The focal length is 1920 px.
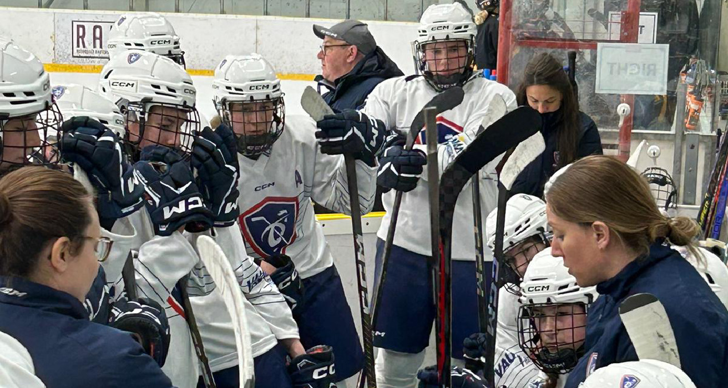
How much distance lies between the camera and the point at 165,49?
18.3 ft

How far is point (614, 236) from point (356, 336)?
2.57m

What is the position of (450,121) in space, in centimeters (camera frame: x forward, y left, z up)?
(588, -26, 22)

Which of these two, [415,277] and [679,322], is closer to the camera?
[679,322]

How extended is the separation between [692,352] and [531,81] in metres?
3.43

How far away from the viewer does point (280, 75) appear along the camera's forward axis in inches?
700

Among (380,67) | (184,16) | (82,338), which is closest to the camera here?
(82,338)

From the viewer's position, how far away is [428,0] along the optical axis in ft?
60.5

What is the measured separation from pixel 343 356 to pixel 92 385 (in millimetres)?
3173

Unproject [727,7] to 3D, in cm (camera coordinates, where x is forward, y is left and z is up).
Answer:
(821, -156, 80)

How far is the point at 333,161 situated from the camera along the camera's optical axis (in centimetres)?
525

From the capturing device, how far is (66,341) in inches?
93.7

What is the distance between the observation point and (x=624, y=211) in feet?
10.3

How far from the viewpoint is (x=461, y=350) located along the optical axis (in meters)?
5.82

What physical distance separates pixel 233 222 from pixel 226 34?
13.5 meters

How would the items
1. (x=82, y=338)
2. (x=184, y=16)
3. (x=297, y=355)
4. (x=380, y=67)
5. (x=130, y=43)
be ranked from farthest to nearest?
(x=184, y=16), (x=380, y=67), (x=130, y=43), (x=297, y=355), (x=82, y=338)

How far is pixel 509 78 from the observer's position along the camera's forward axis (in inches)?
323

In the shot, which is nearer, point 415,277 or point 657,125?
point 415,277

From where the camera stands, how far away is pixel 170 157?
3832 mm

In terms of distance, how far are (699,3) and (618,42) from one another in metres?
0.41

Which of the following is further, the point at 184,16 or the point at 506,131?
the point at 184,16

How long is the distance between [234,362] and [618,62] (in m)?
4.06

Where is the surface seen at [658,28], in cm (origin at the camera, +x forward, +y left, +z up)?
(809, -124, 70)
